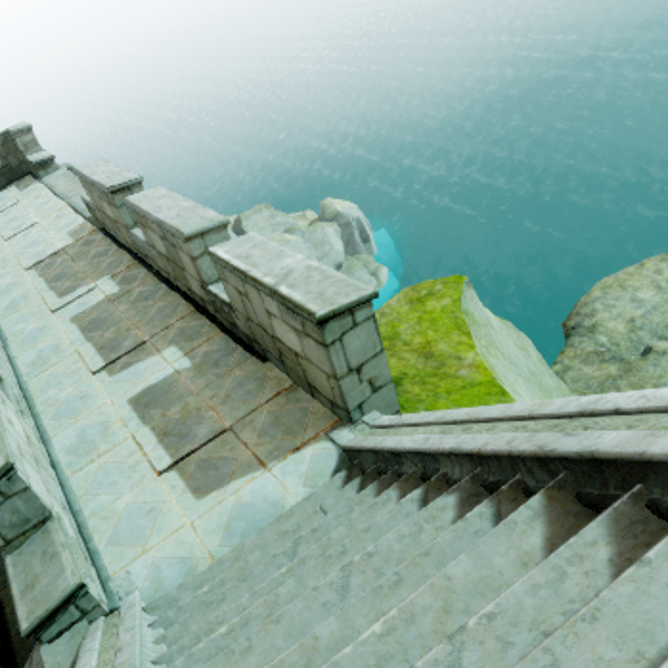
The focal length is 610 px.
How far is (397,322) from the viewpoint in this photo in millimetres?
8118

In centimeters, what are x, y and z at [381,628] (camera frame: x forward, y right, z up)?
(258, 19, -126)

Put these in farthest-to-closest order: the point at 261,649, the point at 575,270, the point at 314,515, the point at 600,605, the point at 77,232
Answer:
the point at 575,270 > the point at 77,232 > the point at 314,515 > the point at 261,649 > the point at 600,605

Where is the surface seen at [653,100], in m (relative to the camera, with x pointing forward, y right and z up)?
(78.74, 34.80, 25.74)

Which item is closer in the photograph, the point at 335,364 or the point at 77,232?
the point at 335,364

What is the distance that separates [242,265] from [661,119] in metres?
78.9

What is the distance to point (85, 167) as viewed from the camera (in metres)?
11.3

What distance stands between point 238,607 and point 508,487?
1.86 meters

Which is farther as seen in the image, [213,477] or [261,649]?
[213,477]

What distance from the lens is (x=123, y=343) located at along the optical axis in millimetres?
8503

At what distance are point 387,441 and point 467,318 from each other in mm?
3238

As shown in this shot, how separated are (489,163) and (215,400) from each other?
6660cm

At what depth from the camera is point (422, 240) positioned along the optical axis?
59.1 m

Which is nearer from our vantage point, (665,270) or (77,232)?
(77,232)

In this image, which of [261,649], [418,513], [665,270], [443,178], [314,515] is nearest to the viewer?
[261,649]

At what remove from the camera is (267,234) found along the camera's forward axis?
140 ft

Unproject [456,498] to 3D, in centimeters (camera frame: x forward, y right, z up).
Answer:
(358, 67, -94)

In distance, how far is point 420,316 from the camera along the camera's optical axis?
8081mm

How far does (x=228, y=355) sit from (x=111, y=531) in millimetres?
2727

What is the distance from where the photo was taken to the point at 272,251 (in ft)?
21.6

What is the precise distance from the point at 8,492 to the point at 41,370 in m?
4.05

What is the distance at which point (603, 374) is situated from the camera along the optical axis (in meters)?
11.8

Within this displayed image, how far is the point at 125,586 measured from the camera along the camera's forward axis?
5.11 m
